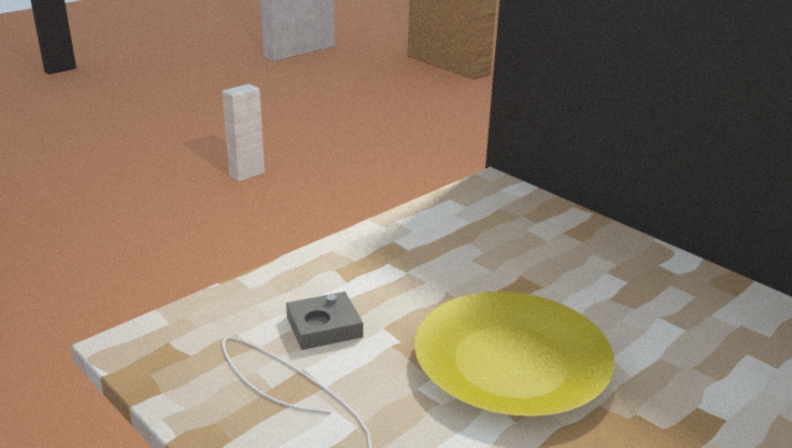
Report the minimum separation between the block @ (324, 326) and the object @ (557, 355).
69 mm

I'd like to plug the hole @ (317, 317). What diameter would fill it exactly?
33 mm

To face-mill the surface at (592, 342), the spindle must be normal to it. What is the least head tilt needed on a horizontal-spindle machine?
66°

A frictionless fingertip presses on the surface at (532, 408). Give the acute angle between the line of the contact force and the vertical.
24°

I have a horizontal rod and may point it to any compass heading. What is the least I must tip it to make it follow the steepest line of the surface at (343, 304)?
0°

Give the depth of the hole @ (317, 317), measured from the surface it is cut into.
10 mm

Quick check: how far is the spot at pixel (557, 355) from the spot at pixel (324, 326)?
290 mm

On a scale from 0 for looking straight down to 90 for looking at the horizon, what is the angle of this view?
61°

